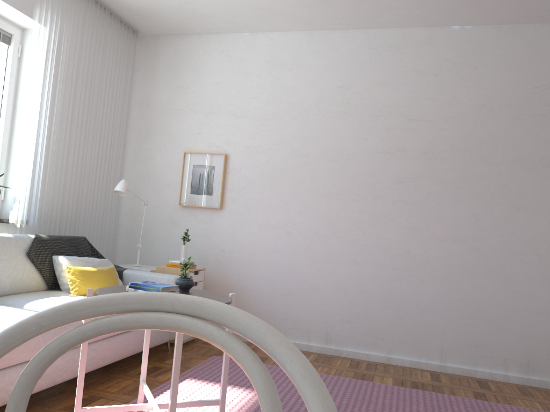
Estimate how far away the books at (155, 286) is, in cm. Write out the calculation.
Opposite edges: (127, 286), (178, 287)
True size: about 23.2 cm
Size in the image = sqrt((178 - 127)^2 + (287 - 286)^2) = 51 px
Focal length: about 480 px
Depth = focal length * true size / size in the image = 480 * 23.2 / 51 = 218.4 cm
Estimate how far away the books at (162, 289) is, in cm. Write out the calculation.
Opposite edges: (126, 288), (178, 289)
True size: about 23.7 cm
Size in the image = sqrt((178 - 126)^2 + (289 - 288)^2) = 52 px
Depth = focal length * true size / size in the image = 480 * 23.7 / 52 = 218.8 cm
